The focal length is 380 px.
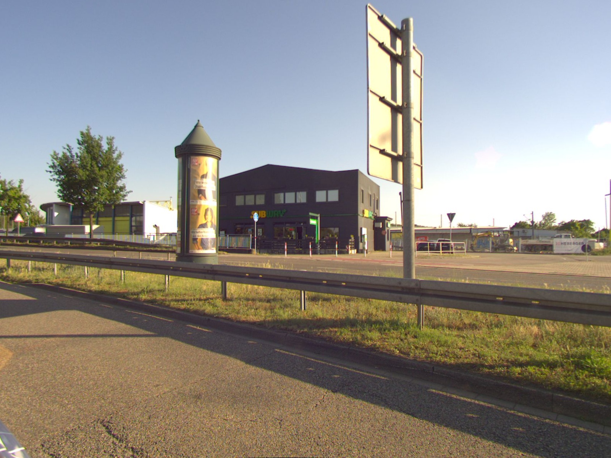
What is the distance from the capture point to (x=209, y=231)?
13.6m

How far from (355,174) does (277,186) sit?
7811mm

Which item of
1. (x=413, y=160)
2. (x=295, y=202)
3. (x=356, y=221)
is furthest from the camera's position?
(x=295, y=202)

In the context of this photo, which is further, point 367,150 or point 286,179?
point 286,179

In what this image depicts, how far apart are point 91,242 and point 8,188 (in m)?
14.2

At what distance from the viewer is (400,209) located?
758 centimetres

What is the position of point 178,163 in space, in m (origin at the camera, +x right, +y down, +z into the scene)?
(-4.59, -2.31, 13.62)

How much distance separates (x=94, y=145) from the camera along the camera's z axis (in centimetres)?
3101

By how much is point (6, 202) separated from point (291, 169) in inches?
1107

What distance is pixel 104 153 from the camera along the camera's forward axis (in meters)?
32.2

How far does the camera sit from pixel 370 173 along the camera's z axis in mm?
6824

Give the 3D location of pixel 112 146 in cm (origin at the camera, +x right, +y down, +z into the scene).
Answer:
(-1682, -700, 3240)

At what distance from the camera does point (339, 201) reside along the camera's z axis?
114 feet

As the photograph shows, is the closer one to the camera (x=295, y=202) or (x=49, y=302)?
(x=49, y=302)

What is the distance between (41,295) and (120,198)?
27.2m

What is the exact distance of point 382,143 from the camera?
7.25 m

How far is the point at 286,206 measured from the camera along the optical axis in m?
36.7

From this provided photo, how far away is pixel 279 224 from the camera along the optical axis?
37.1 m

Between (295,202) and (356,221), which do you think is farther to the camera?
(295,202)

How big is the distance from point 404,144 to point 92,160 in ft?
103

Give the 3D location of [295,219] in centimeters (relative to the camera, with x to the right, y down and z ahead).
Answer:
(-92, -88, 3636)

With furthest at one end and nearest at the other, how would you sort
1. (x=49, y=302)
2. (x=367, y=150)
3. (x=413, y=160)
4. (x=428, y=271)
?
1. (x=428, y=271)
2. (x=49, y=302)
3. (x=413, y=160)
4. (x=367, y=150)

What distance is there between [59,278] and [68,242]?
79.9ft
